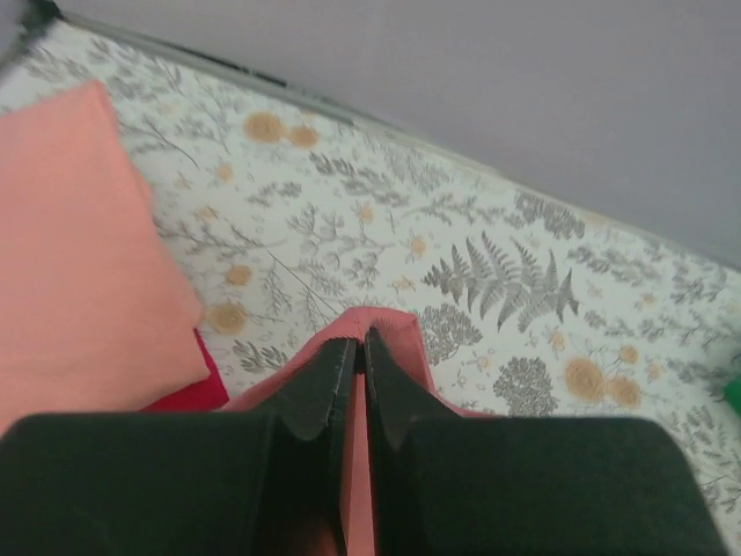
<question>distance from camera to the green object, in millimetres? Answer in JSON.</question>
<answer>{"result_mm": 417}</answer>
